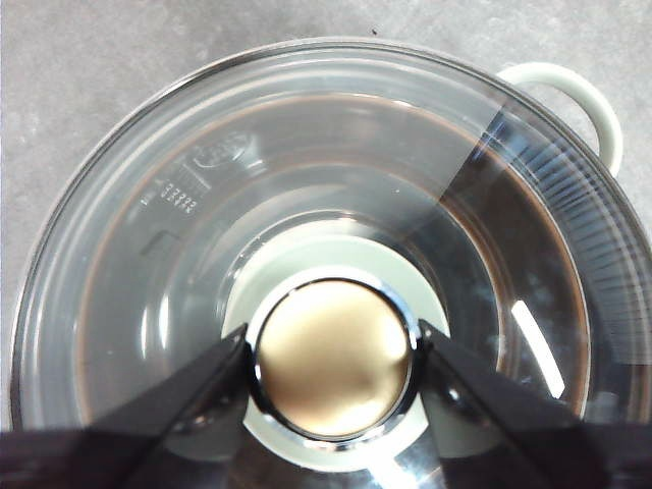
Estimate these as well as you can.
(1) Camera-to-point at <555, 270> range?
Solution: 177 millimeters.
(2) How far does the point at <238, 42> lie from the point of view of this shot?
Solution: 331 millimeters.
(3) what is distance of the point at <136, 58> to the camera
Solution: 330 millimeters.
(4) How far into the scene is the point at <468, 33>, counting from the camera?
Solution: 331 millimeters.
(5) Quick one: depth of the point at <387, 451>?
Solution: 125 millimeters.
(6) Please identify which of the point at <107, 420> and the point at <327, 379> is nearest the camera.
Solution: The point at <107, 420>.
